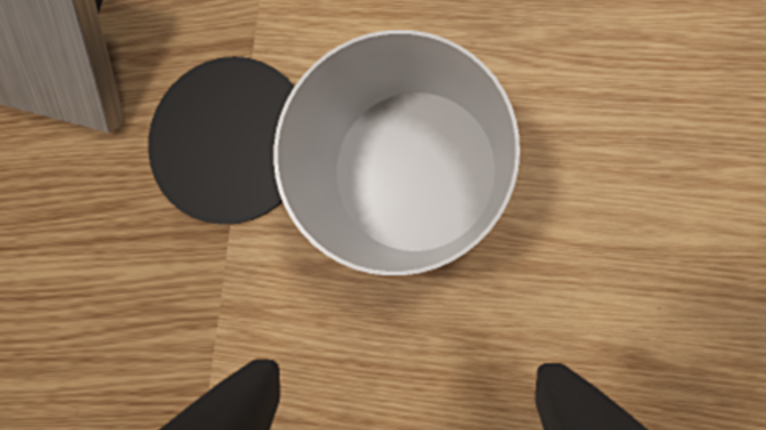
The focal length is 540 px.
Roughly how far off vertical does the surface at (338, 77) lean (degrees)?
2 deg
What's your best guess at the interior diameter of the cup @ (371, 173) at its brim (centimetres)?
9.0 centimetres
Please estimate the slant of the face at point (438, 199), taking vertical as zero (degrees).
90 deg
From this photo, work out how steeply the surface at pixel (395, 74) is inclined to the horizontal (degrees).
83 deg
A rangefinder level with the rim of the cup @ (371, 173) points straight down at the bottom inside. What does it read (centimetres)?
6.5 centimetres
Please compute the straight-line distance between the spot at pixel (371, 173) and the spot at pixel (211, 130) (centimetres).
8.7 centimetres
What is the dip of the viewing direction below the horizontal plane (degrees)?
80 deg
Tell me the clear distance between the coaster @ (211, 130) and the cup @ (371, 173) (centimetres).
1.3 centimetres
